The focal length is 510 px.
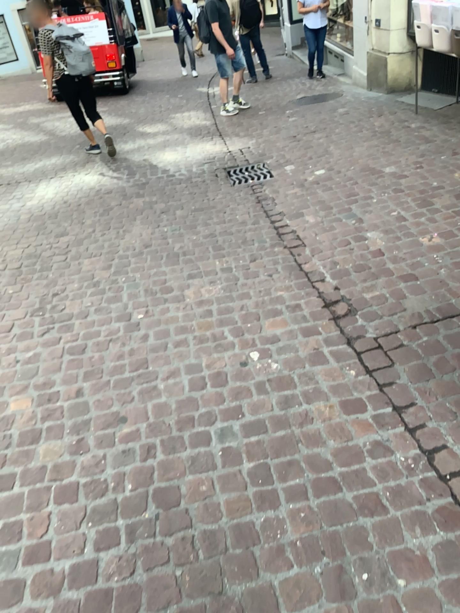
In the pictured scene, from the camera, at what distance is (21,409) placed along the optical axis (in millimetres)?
2154

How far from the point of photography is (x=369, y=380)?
81.7 inches

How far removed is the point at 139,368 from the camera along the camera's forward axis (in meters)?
2.31

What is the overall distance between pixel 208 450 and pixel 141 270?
1.52m

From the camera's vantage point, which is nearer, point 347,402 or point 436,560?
point 436,560

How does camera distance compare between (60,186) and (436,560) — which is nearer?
(436,560)

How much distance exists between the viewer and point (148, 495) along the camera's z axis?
172cm

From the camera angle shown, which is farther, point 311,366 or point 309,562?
point 311,366

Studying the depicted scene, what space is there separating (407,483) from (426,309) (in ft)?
3.22

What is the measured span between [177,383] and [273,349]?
459 millimetres

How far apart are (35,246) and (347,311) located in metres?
2.28

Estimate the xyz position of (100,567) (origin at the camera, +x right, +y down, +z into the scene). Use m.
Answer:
(-0.38, 0.80, 1.52)

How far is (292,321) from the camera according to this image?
250 cm

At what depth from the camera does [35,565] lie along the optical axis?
156 centimetres

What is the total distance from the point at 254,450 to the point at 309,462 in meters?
0.20

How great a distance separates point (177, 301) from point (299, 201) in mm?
1468

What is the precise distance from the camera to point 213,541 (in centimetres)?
155

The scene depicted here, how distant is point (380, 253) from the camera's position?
2.90m

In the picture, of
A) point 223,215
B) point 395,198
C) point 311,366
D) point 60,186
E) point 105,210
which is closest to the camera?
point 311,366

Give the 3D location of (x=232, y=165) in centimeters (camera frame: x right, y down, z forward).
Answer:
(3, -123, 469)

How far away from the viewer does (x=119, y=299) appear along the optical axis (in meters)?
2.85

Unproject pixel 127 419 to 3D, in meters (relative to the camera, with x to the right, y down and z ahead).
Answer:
(-0.41, 0.48, 2.05)

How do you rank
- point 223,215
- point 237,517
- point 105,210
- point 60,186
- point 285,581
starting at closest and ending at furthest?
point 285,581
point 237,517
point 223,215
point 105,210
point 60,186
